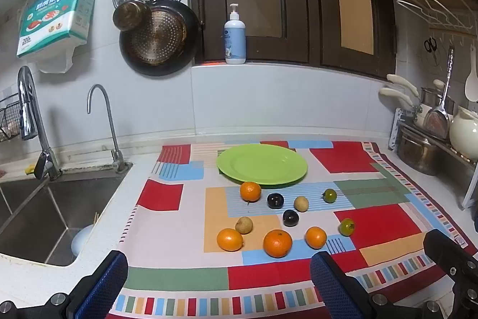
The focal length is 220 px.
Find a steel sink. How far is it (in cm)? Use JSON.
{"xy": [41, 211], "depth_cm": 53.9}
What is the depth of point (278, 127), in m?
0.64
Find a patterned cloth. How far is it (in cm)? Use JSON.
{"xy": [383, 158], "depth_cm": 57.6}
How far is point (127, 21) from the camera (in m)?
0.38
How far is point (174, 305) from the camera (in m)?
0.24
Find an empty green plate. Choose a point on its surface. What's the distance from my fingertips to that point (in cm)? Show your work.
Where the fingertips would meet: at (218, 247), depth ≈ 13.1 cm
Empty green plate: at (262, 164), depth ≈ 54.1 cm
Forward = object depth - fingertip depth = 54.1 - 13.1 = 41.0 cm
Right of the fingertips ≈ 10.8 cm
Down from the fingertips ≈ -9.8 cm
Straight-line distance = √(forward² + right² + down²) = √(41.0² + 10.8² + (-9.8)²) = 43.5 cm
